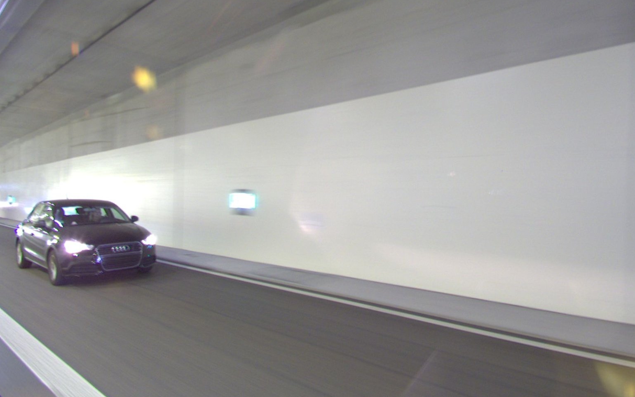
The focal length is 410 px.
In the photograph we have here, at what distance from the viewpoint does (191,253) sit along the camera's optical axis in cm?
1053

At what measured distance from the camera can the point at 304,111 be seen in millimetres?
7857

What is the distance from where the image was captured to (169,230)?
1134cm

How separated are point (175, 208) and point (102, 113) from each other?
21.5 feet

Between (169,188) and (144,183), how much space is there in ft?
5.21

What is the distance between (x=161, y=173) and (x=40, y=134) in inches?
546

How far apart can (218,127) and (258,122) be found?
1.53 m

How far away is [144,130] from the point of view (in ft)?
40.9

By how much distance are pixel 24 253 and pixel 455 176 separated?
816 centimetres

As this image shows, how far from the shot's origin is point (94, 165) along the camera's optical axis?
605 inches

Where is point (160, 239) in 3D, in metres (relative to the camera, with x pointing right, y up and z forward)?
(-4.47, -1.14, 11.65)

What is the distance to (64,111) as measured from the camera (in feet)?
53.5

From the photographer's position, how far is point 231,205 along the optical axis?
9.41 m

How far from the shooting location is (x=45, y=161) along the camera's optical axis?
66.5 feet

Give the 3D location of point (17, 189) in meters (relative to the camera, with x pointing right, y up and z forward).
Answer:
(-18.12, 0.52, 24.49)

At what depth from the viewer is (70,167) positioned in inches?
684

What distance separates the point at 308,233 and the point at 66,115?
14518 millimetres

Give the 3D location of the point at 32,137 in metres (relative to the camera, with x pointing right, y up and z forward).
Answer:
(-15.69, 3.22, 22.24)
